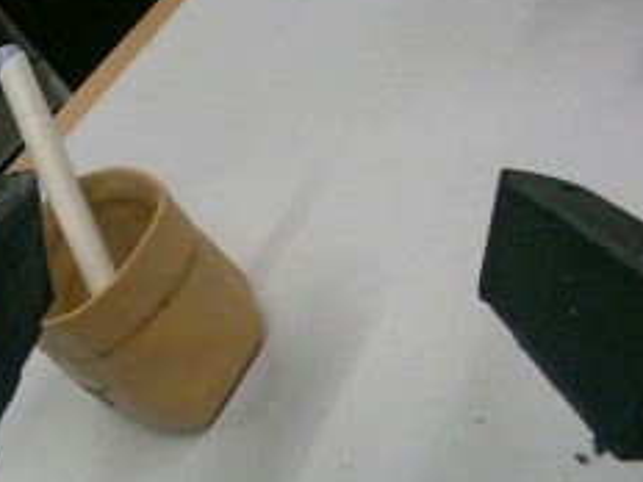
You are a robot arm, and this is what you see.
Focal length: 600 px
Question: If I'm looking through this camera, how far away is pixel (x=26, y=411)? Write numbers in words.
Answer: twenty-six centimetres

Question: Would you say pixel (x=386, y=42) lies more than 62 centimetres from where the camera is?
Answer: no

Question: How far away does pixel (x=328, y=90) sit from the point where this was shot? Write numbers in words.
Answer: thirty-four centimetres

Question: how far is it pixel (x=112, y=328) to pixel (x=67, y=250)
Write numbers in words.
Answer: seven centimetres

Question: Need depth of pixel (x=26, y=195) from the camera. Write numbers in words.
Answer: nine centimetres

